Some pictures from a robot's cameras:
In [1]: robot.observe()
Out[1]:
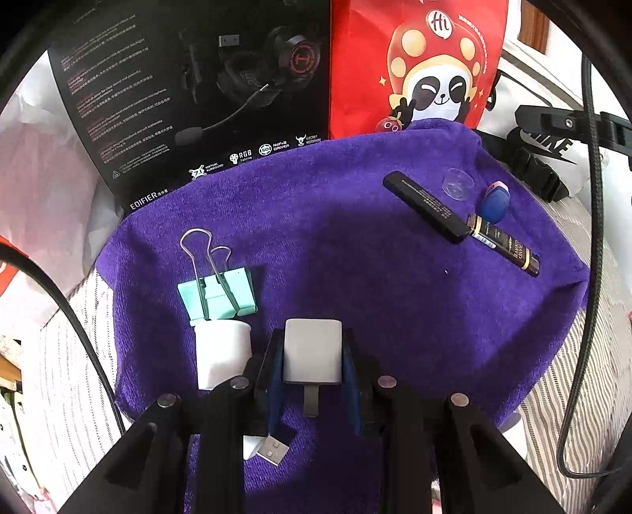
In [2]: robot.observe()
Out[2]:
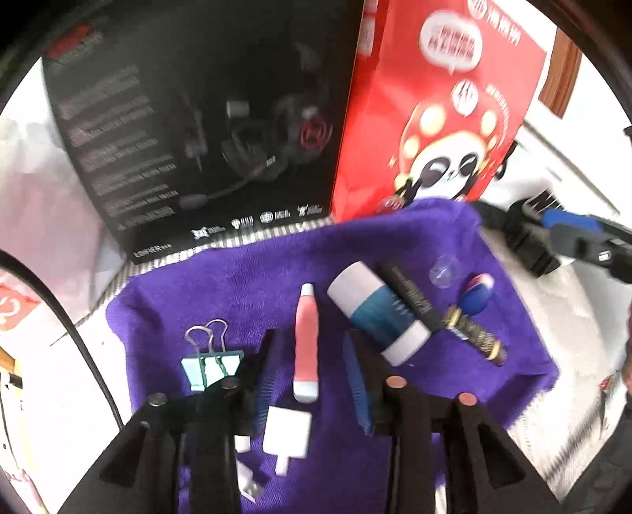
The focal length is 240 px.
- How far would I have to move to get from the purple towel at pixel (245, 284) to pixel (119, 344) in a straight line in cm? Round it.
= 13
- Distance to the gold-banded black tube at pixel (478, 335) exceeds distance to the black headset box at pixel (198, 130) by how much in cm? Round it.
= 5
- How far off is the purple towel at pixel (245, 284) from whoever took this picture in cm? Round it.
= 18
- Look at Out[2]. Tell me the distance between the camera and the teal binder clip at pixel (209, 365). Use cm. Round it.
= 14
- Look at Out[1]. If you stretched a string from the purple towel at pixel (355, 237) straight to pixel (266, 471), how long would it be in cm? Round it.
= 15
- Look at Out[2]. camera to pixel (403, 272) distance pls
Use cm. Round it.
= 20
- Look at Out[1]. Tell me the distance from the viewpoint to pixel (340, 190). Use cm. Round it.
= 18
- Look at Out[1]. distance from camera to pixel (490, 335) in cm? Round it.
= 12
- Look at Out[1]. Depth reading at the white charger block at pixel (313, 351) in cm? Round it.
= 10
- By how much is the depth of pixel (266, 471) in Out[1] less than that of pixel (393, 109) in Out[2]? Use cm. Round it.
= 5
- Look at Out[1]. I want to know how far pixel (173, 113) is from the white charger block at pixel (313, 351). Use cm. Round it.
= 19
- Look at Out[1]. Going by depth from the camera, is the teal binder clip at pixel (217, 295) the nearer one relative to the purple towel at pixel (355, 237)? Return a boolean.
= True
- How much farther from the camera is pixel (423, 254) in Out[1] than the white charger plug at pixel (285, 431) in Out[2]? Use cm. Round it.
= 4
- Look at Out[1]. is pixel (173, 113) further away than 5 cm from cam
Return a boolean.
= True
